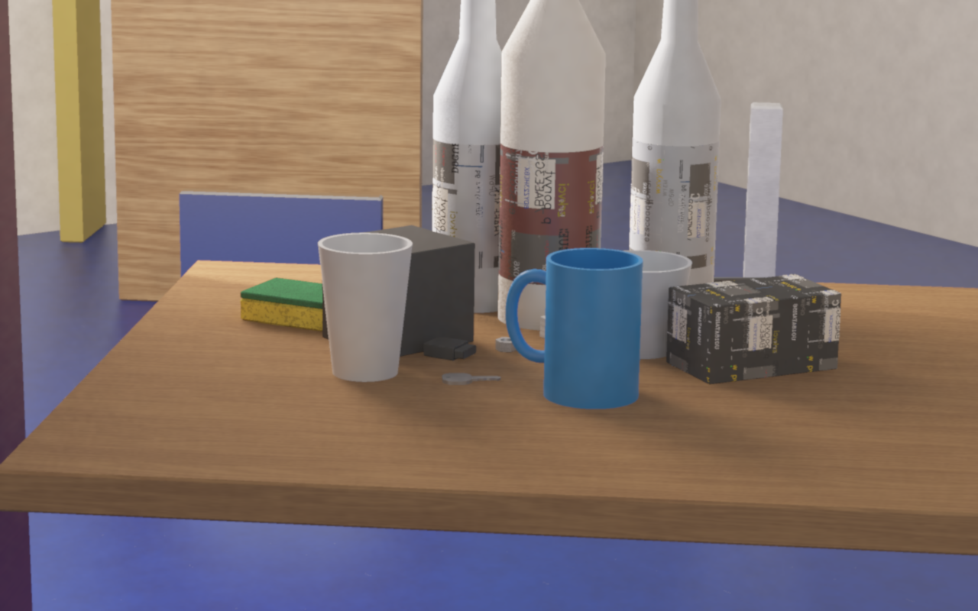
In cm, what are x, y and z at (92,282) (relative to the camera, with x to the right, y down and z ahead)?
(-83.6, -4.9, 464.3)

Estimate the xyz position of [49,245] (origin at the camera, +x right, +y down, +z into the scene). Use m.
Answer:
(-0.991, -0.135, 4.969)

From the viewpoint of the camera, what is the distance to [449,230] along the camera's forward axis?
6.340 feet

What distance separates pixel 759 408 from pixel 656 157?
327 mm

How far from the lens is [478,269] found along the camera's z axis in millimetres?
1934

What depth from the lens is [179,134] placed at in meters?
4.396

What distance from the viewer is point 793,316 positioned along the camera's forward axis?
175.4cm

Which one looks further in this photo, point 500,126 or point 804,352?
point 500,126

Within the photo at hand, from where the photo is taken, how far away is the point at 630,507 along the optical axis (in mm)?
1474

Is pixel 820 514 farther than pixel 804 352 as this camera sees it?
No

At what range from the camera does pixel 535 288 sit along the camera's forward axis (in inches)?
74.03

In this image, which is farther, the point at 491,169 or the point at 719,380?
the point at 491,169

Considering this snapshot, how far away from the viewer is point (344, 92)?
4.344 meters

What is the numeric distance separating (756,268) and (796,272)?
0.959 metres

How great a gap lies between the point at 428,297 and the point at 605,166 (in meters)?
4.221

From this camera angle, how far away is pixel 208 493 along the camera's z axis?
1.499 meters

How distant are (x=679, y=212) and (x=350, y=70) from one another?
2473mm
